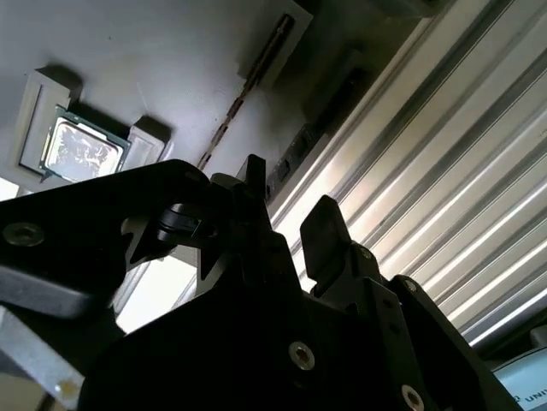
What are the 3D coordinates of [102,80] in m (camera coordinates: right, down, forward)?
(-0.082, -0.060, 0.162)

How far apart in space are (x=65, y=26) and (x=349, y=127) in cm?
14.4

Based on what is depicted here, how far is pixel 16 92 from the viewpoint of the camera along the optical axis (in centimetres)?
16.4

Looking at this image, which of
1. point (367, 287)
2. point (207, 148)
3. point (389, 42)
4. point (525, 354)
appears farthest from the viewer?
point (525, 354)

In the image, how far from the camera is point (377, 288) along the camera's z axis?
3.69 inches

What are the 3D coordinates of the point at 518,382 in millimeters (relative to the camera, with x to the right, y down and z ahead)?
(175, 126, 238)

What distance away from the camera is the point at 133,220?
86 mm

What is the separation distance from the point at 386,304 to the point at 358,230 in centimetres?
13.0

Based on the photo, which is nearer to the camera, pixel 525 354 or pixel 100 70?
pixel 100 70

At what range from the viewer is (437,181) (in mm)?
200

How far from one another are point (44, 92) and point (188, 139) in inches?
2.69

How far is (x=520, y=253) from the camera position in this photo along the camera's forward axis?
227 millimetres

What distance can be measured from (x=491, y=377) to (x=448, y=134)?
138 millimetres

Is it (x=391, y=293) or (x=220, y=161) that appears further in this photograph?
(x=220, y=161)

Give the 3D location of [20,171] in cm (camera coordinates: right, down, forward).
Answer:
(-13.2, -1.7, 17.5)

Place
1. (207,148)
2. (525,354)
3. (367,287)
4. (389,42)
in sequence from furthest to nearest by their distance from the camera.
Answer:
(525,354), (207,148), (389,42), (367,287)

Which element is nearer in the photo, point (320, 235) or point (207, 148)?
point (320, 235)

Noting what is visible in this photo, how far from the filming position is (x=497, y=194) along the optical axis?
0.204m

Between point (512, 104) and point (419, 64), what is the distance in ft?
0.190

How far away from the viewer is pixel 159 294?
242mm

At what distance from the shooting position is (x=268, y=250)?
0.091 meters

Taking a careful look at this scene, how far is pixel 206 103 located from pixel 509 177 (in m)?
0.180

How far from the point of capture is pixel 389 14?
0.149 m
